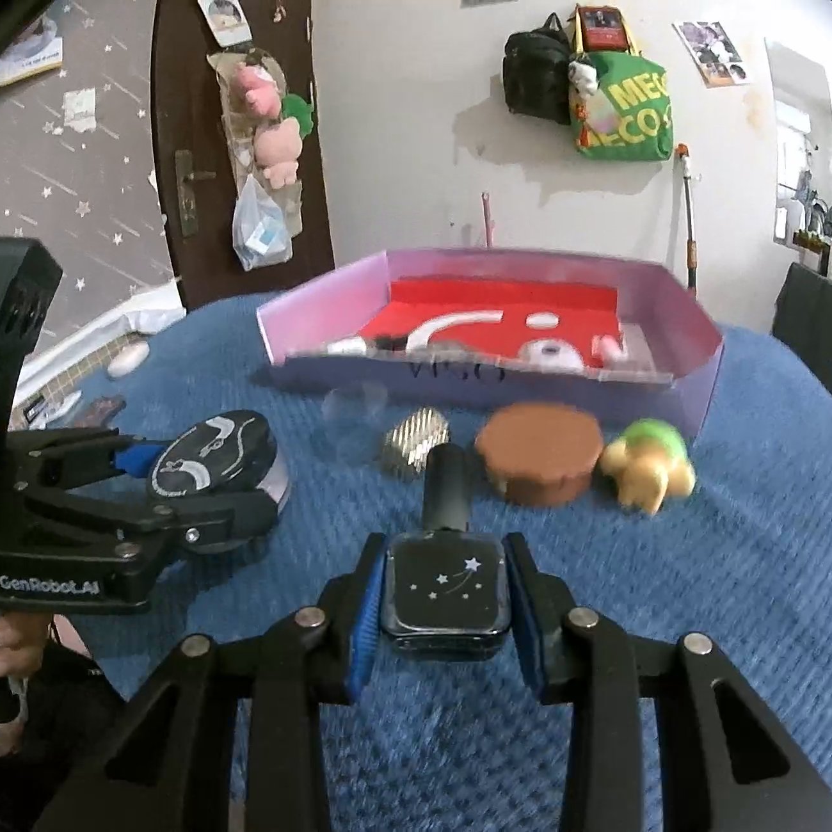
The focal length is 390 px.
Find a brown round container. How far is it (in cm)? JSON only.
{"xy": [539, 458], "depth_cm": 17.1}
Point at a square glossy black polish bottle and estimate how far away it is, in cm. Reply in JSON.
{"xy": [447, 592], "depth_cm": 10.1}
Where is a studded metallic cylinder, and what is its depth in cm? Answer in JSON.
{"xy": [415, 442], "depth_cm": 19.3}
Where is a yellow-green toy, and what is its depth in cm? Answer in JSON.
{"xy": [651, 464], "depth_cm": 15.5}
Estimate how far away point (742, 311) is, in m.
1.086
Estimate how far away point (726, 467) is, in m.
0.185
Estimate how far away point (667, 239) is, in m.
1.063
